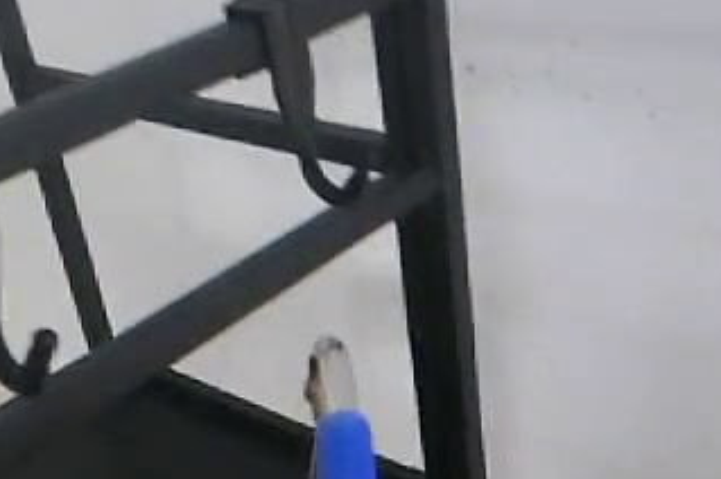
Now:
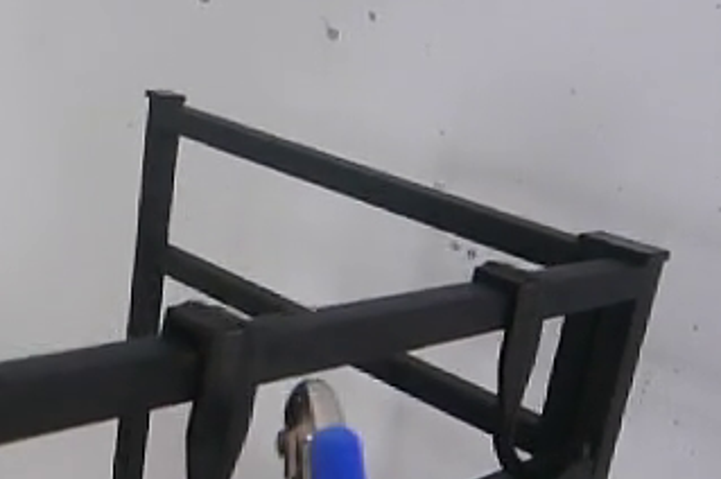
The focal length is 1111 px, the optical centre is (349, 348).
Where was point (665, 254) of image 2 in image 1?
out of view
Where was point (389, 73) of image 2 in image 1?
out of view
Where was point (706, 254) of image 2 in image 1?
out of view
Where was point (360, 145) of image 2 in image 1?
out of view
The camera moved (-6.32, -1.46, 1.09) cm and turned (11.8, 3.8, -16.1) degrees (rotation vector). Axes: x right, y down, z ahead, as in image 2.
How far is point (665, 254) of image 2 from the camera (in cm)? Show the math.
Match in image 1: out of view, so can't triangulate
Estimated depth ≈ 31.9 cm
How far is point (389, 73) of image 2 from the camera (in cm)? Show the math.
Match in image 1: out of view, so can't triangulate
Estimated depth ≈ 58.1 cm
